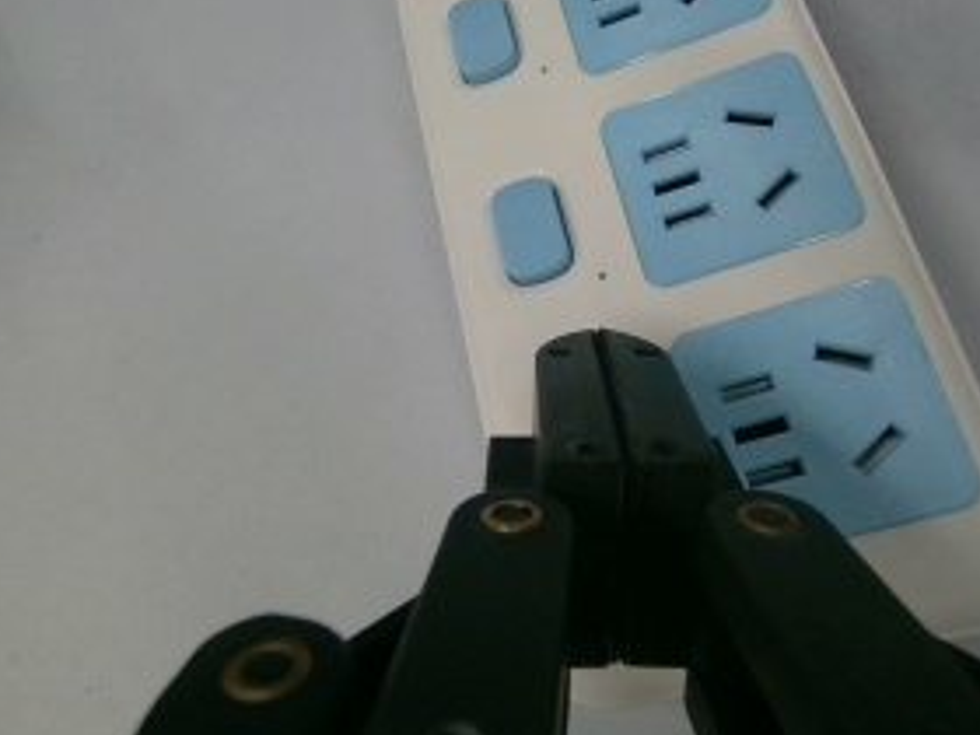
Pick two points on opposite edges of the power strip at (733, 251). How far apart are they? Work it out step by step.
True span ≈ 7.0 cm
Endpoints: (472, 369), (888, 183)
Apparent span = √((888 - 472)² + (369 - 183)²) = 456 px
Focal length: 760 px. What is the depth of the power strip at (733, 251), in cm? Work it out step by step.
Depth = focal length · true span / apparent span = 760 · 7.0 / 456 = 11.7 cm
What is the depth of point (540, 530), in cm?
6.7
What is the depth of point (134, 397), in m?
0.179
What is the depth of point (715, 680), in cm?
6.4
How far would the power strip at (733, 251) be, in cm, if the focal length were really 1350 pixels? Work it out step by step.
Depth = focal length · true span / apparent span = 1350 · 7.0 / 456 = 20.7 cm
